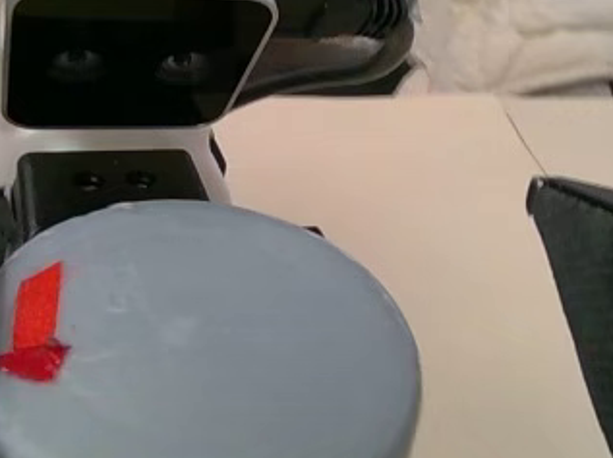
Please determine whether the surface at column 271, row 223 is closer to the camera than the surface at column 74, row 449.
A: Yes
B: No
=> B: No
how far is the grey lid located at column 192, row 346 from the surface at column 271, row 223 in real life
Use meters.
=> 0.022 meters.
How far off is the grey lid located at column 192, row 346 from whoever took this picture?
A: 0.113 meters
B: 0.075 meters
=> B: 0.075 meters
